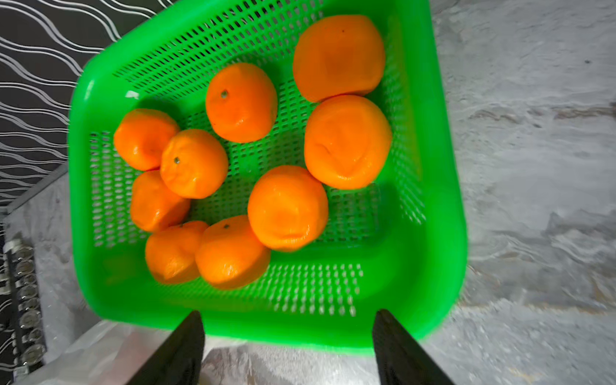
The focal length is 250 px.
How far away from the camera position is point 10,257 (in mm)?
485

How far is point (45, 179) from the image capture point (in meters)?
0.469

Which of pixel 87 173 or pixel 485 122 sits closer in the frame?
pixel 485 122

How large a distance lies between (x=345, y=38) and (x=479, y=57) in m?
0.120

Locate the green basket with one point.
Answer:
(441, 198)

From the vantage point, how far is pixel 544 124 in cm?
20.3

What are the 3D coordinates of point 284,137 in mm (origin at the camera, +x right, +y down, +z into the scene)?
(-27, -57, 269)

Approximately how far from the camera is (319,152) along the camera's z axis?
0.204m

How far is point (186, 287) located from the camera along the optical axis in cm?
24.4

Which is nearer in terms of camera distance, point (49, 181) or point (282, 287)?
point (282, 287)

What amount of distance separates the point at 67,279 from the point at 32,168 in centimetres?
24.0

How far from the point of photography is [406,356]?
0.244 ft

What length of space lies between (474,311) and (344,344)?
131 mm

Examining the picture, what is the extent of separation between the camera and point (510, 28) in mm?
210

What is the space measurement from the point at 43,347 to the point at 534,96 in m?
0.826

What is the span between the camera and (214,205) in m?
0.301

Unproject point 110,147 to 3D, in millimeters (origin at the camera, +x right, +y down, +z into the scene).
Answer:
(-242, -51, 284)

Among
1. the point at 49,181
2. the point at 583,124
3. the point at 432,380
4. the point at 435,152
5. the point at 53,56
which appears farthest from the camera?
the point at 49,181
